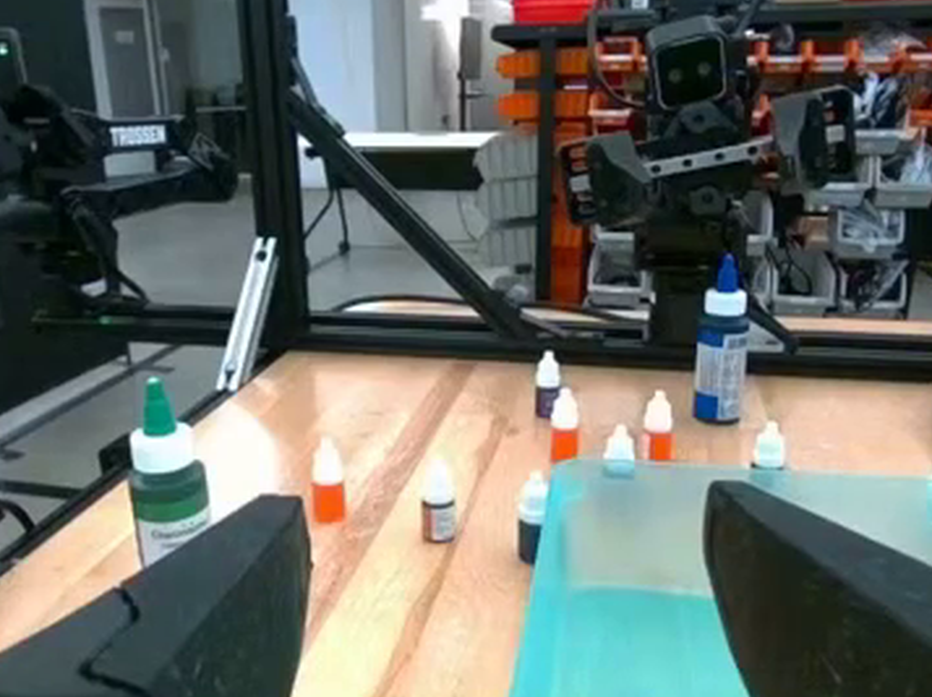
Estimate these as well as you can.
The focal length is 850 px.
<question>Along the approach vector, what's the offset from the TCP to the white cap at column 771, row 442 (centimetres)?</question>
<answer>35.4 cm or so.</answer>
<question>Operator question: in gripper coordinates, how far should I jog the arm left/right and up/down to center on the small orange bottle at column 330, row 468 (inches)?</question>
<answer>It's 2.6 in to the left and 6.6 in down in the gripper's frame.</answer>
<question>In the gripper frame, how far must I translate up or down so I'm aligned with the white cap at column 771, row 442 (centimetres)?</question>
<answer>The gripper's vertical error to the white cap at column 771, row 442, expressed in its own frame, is 15.8 cm down.</answer>
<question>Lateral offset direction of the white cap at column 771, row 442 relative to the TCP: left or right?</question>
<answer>Confirmed: right.</answer>
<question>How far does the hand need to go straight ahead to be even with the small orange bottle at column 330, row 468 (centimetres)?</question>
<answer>Roughly 34.0 cm ahead of the tips.</answer>
